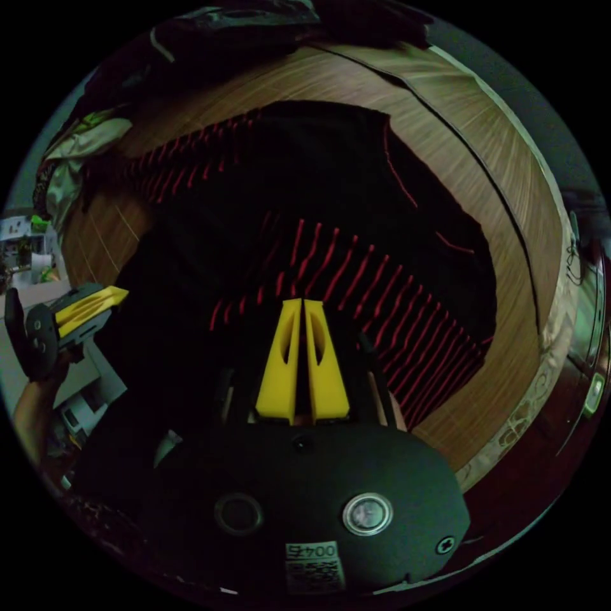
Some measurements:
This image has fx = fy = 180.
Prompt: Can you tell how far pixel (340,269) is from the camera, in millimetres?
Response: 218 millimetres.

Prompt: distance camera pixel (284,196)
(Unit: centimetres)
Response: 20 centimetres.

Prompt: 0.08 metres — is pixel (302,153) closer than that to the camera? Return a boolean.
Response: False

